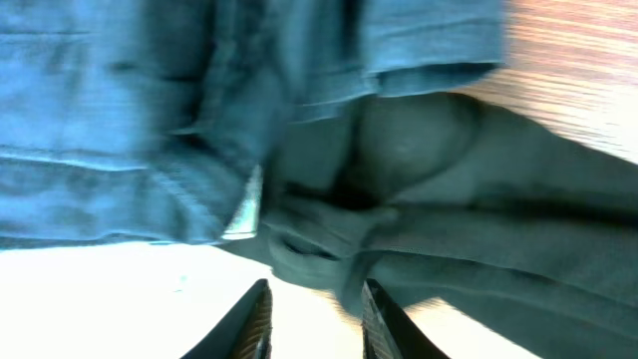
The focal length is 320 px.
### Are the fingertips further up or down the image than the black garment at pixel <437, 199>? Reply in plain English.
In the image, the fingertips appear further down.

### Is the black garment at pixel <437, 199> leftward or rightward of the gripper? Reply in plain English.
Right!

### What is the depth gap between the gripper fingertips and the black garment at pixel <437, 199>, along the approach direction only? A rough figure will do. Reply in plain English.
8 cm from the fingertips.

